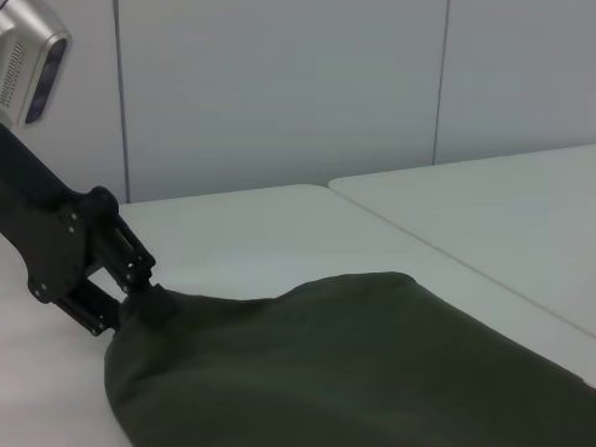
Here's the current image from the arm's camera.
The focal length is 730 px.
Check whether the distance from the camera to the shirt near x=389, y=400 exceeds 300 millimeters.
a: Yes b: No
a
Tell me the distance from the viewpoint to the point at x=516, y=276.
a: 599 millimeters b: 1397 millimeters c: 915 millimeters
a
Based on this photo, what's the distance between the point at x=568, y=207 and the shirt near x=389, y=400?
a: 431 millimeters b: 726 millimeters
a
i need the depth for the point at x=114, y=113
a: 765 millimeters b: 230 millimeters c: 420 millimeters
a
